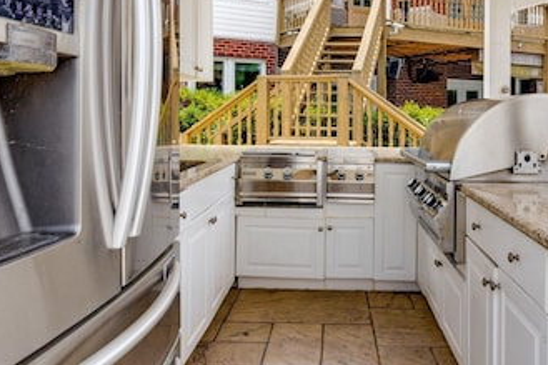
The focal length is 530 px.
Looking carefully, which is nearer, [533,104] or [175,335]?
[175,335]

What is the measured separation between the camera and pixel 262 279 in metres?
4.07

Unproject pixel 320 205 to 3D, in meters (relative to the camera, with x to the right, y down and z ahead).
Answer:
(0.35, 0.16, 3.89)

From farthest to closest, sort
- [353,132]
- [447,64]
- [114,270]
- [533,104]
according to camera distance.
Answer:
[447,64] → [353,132] → [533,104] → [114,270]

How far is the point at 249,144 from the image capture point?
5.22m

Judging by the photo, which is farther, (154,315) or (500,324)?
(500,324)

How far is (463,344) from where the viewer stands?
248 cm

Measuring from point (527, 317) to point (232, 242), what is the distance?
2.49 metres

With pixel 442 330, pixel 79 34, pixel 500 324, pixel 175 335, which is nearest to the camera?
pixel 79 34

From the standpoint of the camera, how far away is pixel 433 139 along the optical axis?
3.25 metres

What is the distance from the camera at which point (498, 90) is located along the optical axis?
405 cm

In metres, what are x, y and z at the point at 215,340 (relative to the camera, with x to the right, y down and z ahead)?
(-0.32, 0.89, 3.22)

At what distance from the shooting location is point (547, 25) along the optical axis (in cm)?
938

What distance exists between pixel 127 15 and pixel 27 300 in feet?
1.90

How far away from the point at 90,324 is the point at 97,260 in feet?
0.38

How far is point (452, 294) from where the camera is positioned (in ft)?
8.95

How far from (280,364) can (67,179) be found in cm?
215

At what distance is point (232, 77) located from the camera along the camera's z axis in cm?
902

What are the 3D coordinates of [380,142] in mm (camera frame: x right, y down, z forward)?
(1012, -386, 4937)

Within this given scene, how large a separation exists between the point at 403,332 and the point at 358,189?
41.7 inches

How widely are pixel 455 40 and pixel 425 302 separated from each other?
6.73m

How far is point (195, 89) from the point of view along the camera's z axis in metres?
8.04

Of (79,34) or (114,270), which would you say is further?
(114,270)
